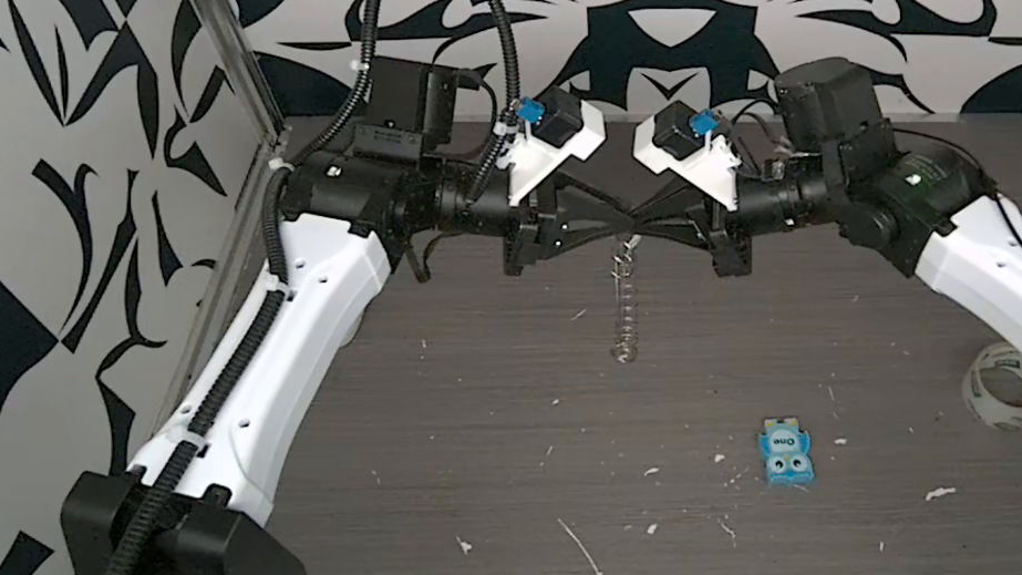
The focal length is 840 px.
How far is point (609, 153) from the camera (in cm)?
61.0
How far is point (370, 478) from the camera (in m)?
0.896
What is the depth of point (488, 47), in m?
1.167
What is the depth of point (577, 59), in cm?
118.5
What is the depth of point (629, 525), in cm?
86.5
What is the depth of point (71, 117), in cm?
84.0
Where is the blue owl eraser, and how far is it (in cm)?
(788, 451), 89.9 cm
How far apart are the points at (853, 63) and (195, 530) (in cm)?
48.0
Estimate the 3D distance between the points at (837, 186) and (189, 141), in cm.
85.4
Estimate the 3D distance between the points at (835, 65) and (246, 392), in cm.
42.7
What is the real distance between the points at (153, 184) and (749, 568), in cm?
79.2
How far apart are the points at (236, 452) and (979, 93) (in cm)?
112.1
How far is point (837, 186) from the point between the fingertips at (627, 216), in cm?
18.2
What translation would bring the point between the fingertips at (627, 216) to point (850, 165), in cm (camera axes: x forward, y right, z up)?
-10.5, 15.8, 3.7
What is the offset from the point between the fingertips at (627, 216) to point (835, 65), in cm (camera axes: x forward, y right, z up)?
-10.3, 14.8, 10.8
